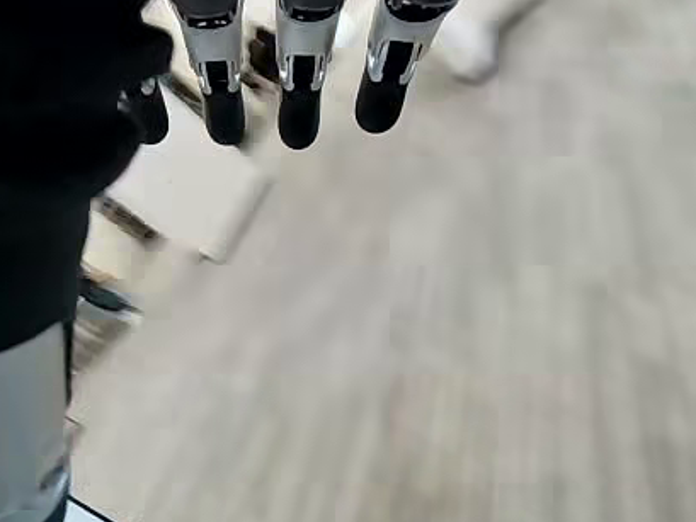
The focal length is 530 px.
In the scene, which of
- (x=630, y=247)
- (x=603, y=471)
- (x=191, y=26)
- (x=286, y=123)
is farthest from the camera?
(x=630, y=247)

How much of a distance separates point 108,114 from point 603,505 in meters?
0.882

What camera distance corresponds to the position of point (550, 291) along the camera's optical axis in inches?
43.48

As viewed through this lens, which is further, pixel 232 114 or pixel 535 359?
pixel 535 359

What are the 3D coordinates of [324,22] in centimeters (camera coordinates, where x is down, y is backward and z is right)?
(-6.2, -14.1, -0.7)

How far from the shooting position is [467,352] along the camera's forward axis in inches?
45.00

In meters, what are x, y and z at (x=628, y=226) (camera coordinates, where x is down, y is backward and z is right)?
(-0.062, -1.083, 0.499)

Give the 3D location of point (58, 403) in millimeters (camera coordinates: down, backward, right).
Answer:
(31, -108, -62)

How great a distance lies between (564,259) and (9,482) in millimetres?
1144

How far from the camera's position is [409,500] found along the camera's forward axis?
3.265 ft

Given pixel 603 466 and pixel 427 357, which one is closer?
pixel 603 466

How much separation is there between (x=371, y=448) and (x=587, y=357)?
0.450 m

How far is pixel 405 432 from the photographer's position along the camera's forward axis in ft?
3.645

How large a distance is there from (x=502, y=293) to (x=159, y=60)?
1168 millimetres

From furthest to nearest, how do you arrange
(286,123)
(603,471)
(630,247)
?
(630,247), (603,471), (286,123)

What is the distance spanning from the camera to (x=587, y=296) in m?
1.039

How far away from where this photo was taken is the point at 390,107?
197mm

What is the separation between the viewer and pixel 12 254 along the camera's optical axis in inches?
2.46

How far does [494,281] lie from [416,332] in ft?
0.670

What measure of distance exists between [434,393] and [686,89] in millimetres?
793

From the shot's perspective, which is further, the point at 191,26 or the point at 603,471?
the point at 603,471

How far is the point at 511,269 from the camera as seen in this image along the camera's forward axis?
1217 millimetres

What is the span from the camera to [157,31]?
6.9 cm
